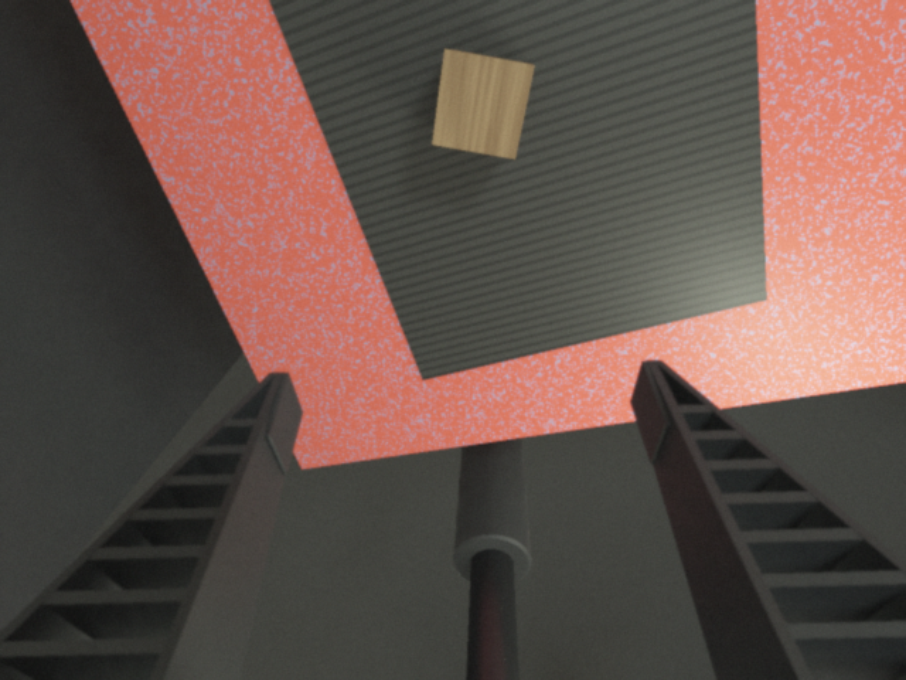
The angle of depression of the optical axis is 61°.
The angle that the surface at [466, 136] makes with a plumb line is 90°.
